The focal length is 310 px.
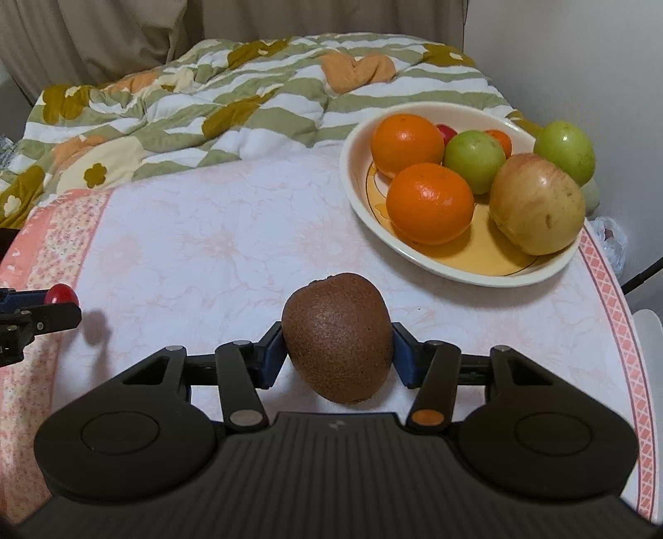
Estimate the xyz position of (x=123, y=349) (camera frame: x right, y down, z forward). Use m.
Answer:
(-0.158, 0.070, 0.182)

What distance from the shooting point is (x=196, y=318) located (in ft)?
0.642

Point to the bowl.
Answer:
(455,269)

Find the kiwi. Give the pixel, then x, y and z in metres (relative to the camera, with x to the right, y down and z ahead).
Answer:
(338, 335), at (0.001, 0.031, 0.117)

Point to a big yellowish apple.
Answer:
(537,205)

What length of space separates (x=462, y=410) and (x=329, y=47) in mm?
1040

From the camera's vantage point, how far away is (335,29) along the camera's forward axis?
107.1cm

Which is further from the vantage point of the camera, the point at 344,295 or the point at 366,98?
the point at 366,98

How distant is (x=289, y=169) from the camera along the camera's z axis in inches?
10.63

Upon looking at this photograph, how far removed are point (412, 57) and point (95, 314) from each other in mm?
980

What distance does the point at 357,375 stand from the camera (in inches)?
4.60

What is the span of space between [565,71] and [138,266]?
975 millimetres

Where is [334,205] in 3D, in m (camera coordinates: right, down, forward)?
(-0.001, -0.039, 0.243)

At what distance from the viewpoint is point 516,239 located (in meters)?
0.179

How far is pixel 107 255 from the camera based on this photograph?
231 mm

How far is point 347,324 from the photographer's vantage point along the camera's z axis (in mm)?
119

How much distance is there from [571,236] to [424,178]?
107 millimetres

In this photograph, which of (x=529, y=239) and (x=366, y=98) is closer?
(x=529, y=239)

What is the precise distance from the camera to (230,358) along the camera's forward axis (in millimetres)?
88

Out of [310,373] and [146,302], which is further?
[146,302]
